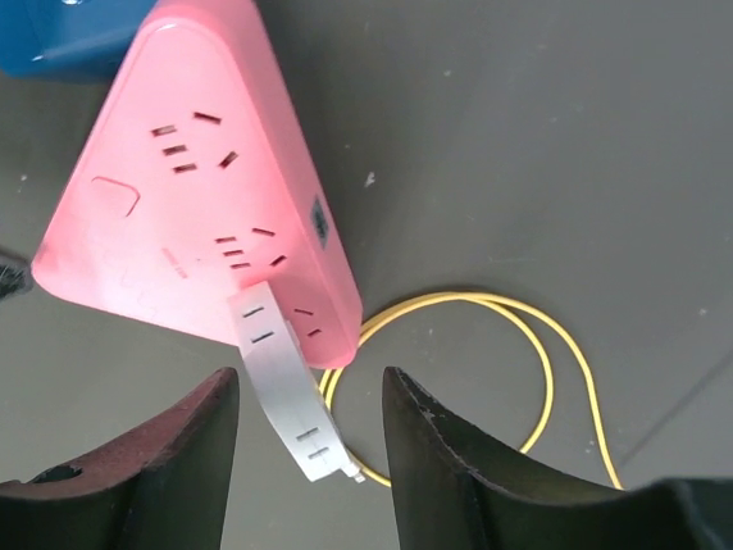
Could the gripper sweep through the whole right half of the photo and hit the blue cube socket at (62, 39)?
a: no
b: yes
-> a
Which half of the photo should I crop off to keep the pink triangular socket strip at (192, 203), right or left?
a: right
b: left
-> a
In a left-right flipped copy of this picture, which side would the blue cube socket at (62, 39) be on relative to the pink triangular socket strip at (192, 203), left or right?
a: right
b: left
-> a
